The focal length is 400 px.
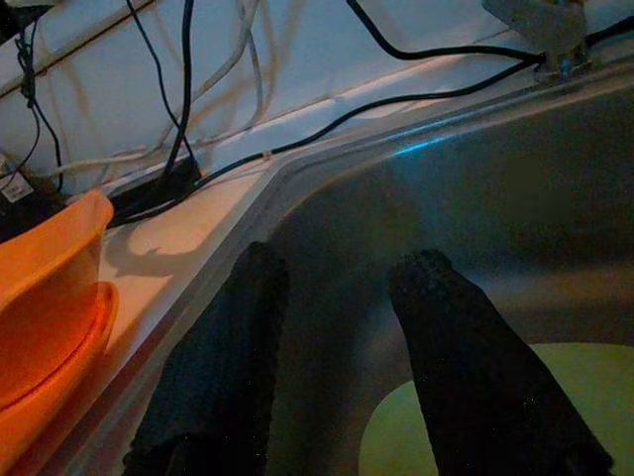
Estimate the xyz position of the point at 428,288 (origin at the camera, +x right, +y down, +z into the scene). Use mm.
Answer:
(24, 12, 84)

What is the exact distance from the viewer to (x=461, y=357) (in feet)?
0.221

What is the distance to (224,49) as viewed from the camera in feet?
1.300

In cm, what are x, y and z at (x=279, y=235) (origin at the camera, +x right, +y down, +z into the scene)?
(-2.9, 0.3, 30.2)

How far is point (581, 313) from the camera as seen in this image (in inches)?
12.53

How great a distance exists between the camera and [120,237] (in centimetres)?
43.3

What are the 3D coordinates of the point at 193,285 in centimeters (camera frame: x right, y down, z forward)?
(-8.2, 3.5, 26.3)

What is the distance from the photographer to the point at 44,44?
0.448 m

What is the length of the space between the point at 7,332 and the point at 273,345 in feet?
0.531

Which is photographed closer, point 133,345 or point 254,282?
point 254,282

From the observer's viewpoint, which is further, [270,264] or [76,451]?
[76,451]

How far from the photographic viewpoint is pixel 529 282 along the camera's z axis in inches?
13.63

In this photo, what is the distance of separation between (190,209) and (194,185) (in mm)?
66

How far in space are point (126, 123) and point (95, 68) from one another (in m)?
0.067

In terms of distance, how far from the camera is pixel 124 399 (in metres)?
0.186

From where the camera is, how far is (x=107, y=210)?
24.3 cm

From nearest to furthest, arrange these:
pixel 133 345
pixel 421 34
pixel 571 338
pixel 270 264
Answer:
pixel 270 264 → pixel 133 345 → pixel 571 338 → pixel 421 34

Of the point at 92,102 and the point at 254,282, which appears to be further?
the point at 92,102

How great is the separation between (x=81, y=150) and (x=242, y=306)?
1.889 ft

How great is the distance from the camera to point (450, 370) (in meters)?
0.070

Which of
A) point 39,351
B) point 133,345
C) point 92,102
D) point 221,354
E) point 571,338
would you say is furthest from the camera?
point 92,102

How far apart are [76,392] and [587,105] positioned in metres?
0.365

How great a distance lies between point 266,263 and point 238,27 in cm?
36.4
